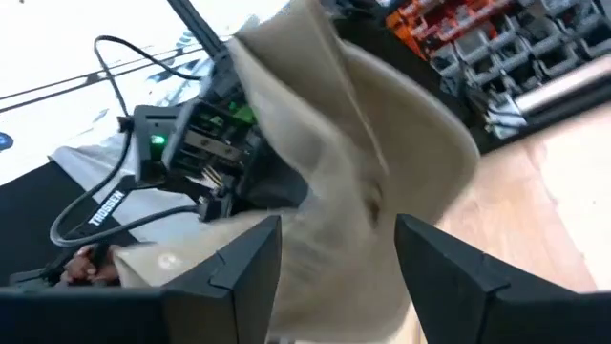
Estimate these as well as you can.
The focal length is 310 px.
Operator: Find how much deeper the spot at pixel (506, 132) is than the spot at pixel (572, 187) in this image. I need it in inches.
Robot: 6.9 in
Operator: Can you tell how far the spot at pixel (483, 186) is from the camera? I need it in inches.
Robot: 21.4 in
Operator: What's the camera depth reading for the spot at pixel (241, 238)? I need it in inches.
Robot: 3.3 in
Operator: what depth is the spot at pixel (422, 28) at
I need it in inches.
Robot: 84.4 in
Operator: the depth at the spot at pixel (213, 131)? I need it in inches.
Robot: 9.7 in
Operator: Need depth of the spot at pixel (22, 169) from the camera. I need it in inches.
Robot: 71.2 in
